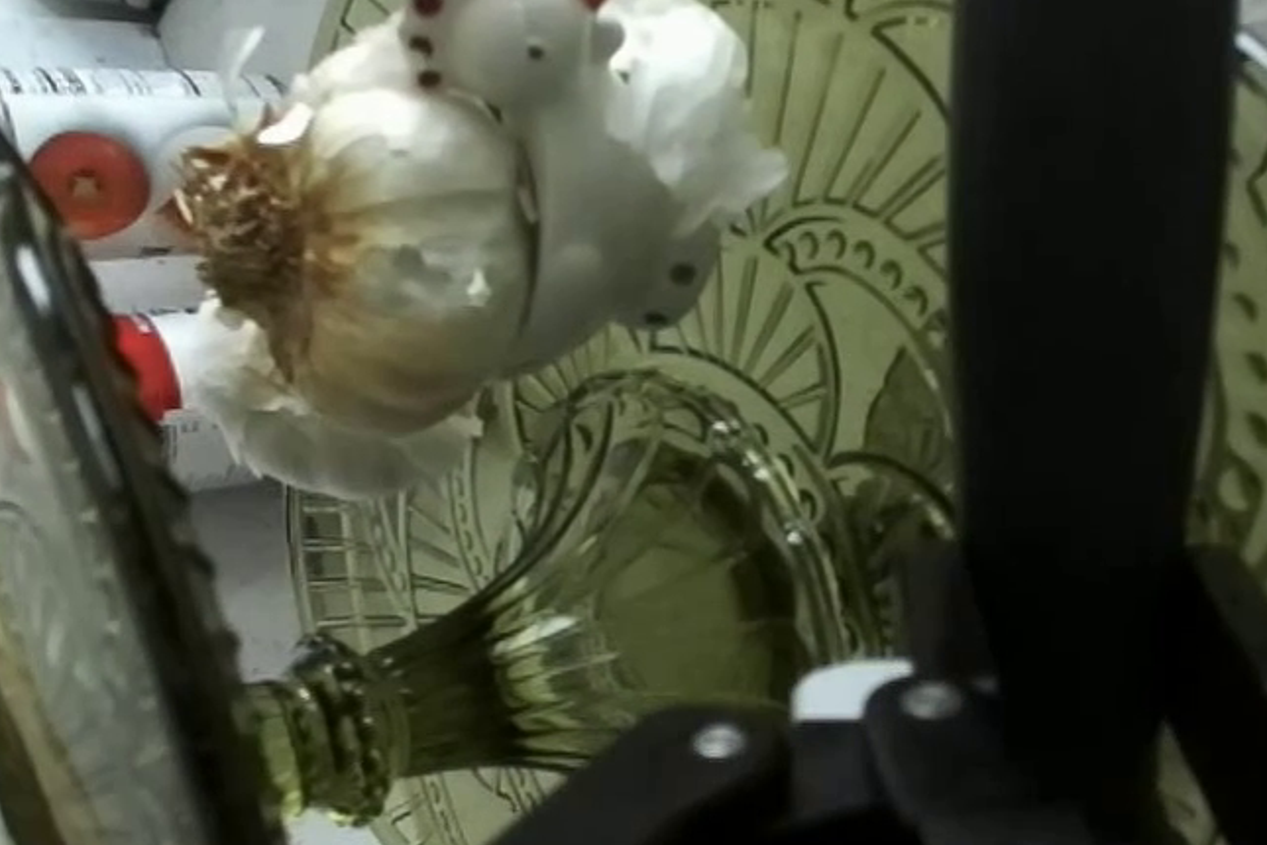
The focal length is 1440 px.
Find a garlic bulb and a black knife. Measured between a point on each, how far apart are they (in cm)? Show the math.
Garlic bulb: at (397, 242), depth ≈ 19.7 cm
Black knife: at (1091, 185), depth ≈ 13.6 cm
Difference in the image plane ≈ 8.3 cm
Depth difference = 19.7 − 13.6 = 6.1 cm
Straight-line distance = √(difference in the image plane² + depth difference²) = √(8.3² + 6.1²) = 10.3 cm
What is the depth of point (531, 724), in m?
0.276
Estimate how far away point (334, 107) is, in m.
0.200
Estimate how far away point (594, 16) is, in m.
0.209
